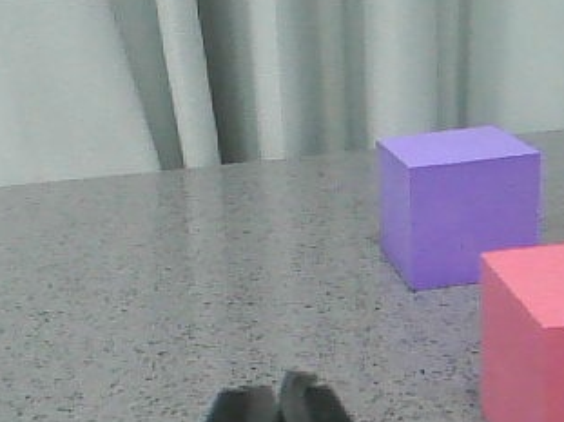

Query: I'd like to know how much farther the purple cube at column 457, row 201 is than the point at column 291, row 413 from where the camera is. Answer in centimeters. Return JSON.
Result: {"value_cm": 28.9}
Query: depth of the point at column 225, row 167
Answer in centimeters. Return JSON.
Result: {"value_cm": 64.8}
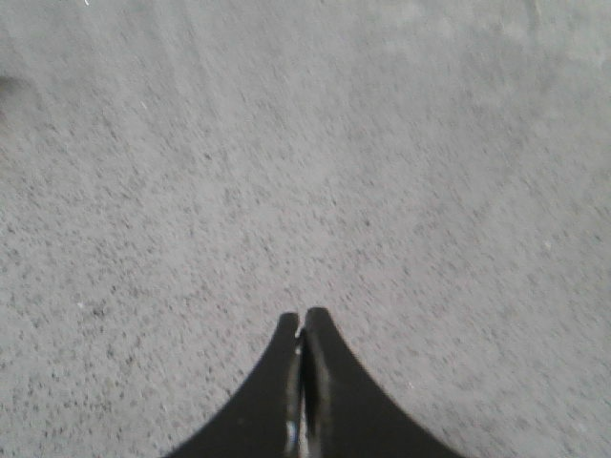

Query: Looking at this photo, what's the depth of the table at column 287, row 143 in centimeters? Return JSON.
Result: {"value_cm": 35.6}
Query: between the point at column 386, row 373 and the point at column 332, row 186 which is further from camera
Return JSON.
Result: {"value": "point at column 332, row 186"}
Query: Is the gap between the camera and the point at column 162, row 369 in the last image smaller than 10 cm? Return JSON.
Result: {"value": false}
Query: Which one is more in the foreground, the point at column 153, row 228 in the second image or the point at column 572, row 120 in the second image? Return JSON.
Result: {"value": "point at column 153, row 228 in the second image"}
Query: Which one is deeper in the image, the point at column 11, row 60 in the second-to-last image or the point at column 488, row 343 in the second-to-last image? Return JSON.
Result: {"value": "point at column 11, row 60 in the second-to-last image"}
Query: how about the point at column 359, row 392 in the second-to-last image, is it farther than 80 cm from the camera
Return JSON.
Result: {"value": false}
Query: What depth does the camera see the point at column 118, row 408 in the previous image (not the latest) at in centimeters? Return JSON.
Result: {"value_cm": 32.8}
